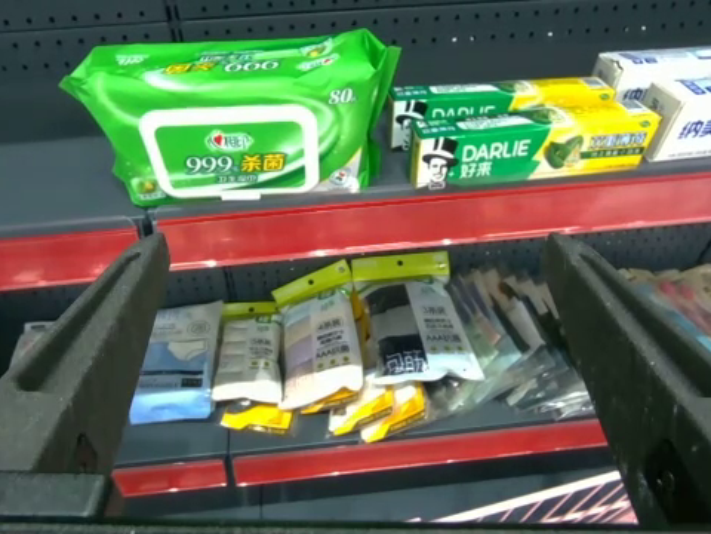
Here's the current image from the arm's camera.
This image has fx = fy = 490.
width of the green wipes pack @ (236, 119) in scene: 10.9cm
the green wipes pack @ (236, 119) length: 18.8cm
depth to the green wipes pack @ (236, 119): 31.3cm
